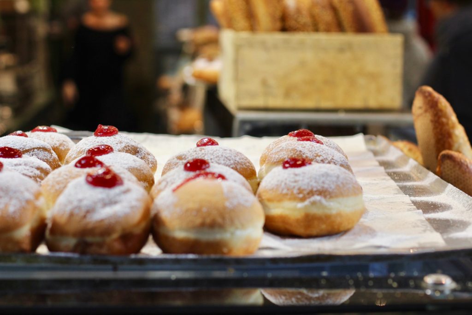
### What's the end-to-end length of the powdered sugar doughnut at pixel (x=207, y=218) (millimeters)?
I'd guess 95 mm.

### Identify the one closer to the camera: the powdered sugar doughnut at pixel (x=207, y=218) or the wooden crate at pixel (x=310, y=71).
That's the powdered sugar doughnut.

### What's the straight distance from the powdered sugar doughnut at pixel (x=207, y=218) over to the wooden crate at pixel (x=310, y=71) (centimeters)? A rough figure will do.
Around 86 cm.

